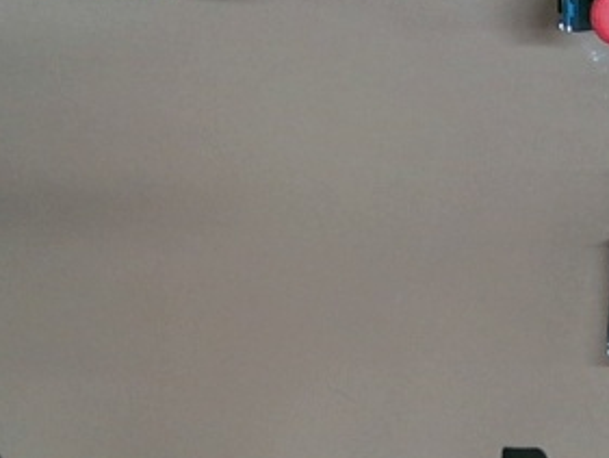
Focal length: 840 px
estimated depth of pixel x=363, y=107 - 0.58 meters.
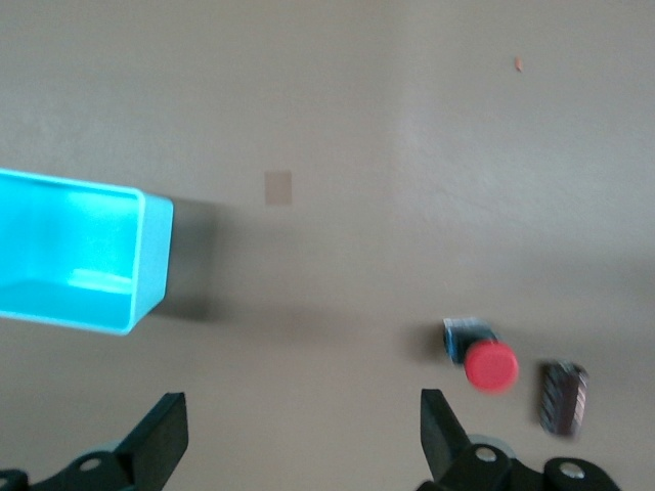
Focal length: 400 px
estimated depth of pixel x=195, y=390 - 0.38 meters.
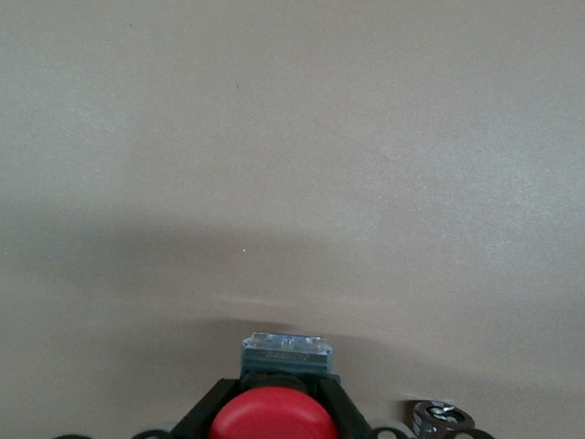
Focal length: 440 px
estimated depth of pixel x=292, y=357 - 0.16 meters.
